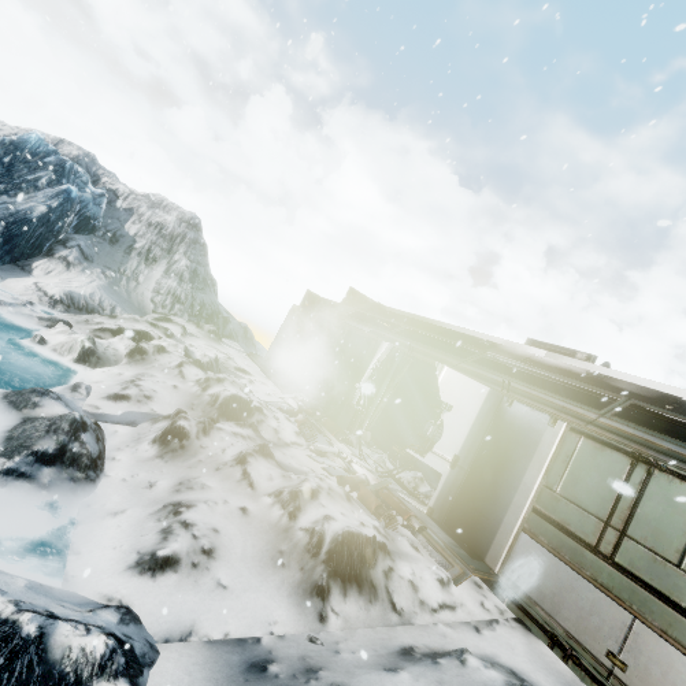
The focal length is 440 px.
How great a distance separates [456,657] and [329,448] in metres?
5.29

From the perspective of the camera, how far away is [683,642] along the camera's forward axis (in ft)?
16.2

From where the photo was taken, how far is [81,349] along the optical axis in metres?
10.6

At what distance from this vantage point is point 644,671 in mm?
5144

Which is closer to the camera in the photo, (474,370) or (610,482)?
(610,482)

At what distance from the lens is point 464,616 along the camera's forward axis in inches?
242

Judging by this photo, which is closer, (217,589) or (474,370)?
(217,589)

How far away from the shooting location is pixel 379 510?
7386 mm

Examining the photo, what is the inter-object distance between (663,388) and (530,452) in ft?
12.7

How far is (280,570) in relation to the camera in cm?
551

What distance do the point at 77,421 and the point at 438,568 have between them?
574 centimetres

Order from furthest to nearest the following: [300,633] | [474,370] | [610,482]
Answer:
[474,370] → [610,482] → [300,633]

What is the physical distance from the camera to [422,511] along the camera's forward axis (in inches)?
336

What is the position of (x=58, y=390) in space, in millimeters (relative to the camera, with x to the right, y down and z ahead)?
(-5393, 890, 8718)

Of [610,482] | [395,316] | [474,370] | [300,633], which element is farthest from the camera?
[395,316]

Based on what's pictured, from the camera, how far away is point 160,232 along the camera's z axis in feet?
68.5

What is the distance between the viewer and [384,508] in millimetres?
7417

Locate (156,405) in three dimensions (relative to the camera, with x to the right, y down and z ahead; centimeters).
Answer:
(-378, 127, 929)

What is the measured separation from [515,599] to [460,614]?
3.59ft

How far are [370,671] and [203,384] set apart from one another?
23.5ft

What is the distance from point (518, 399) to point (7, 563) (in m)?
7.78

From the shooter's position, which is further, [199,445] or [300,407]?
[300,407]

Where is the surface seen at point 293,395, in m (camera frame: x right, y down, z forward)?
(-1.46, 1.57, 13.67)
